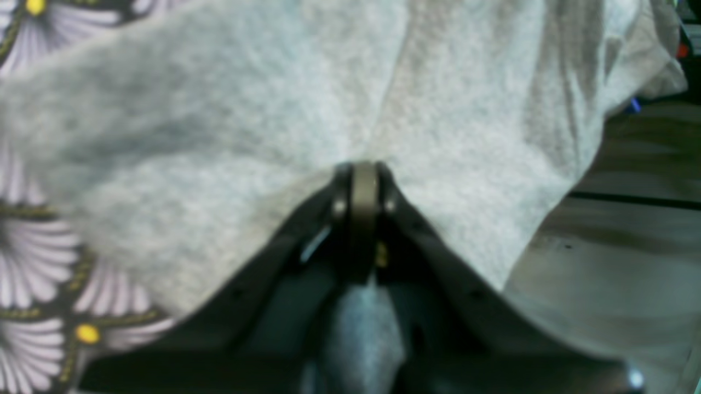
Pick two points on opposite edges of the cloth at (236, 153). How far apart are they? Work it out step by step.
True size: about 23.2 cm
Edge pixels: (31, 171), (602, 123)
Apparent size = sqrt((602 - 31)^2 + (171 - 123)^2) = 573 px
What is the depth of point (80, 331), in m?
0.076
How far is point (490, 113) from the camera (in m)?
0.137
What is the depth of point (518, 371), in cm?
4.2
